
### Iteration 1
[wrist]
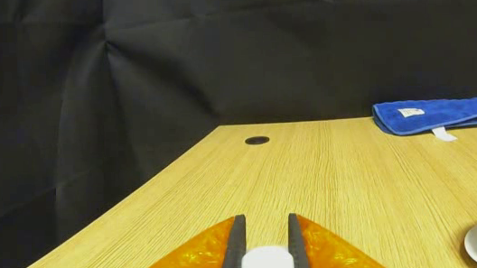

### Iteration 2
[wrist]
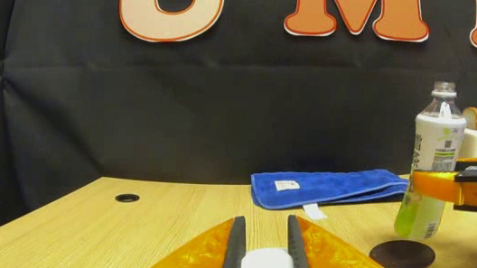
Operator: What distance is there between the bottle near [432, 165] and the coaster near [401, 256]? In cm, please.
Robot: 17.3
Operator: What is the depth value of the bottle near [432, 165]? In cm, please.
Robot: 25.8
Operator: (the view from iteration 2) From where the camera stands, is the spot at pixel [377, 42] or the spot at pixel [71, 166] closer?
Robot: spot at pixel [377, 42]
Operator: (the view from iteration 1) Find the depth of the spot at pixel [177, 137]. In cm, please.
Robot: 80.7
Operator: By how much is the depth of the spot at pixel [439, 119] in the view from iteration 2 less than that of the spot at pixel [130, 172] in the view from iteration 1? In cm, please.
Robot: 52.9
